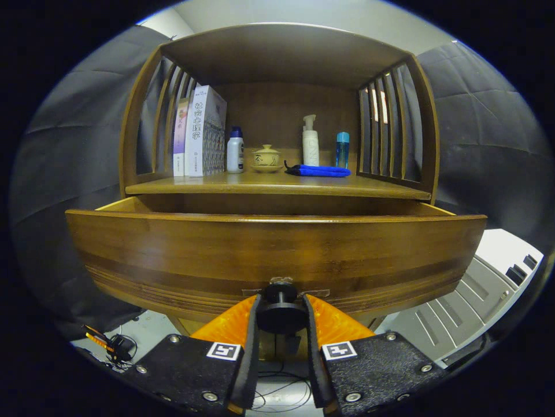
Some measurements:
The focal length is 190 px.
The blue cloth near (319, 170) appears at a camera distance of 16.5 in.
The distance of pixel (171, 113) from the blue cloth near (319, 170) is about 15.4 in.
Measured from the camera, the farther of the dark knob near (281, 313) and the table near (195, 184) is the table.
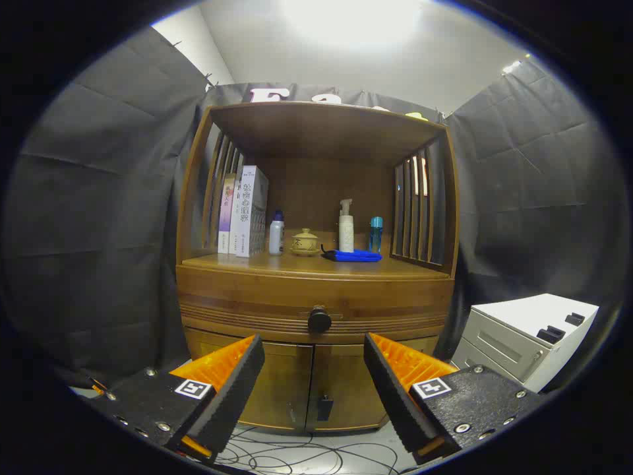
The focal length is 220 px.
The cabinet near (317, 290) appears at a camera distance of 13.7 in.
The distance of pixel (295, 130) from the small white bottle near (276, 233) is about 12.4 in.
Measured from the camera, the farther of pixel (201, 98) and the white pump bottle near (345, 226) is pixel (201, 98).
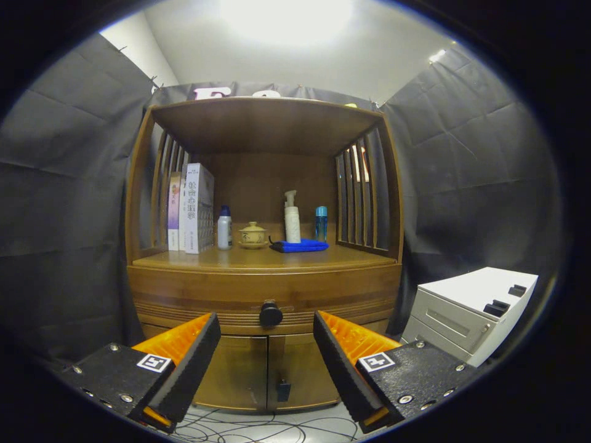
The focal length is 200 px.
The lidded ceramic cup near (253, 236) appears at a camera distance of 21.3 in.
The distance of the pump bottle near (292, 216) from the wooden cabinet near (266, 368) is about 18.6 in.
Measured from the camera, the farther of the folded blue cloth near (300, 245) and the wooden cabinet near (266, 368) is the folded blue cloth.
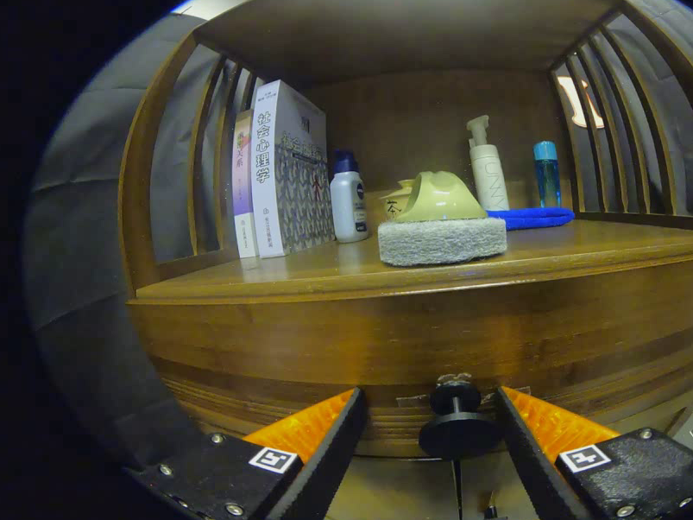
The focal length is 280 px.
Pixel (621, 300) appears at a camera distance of 3.7 in.
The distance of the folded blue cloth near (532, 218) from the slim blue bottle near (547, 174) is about 4.7 in.
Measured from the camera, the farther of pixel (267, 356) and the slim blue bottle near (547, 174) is the slim blue bottle near (547, 174).
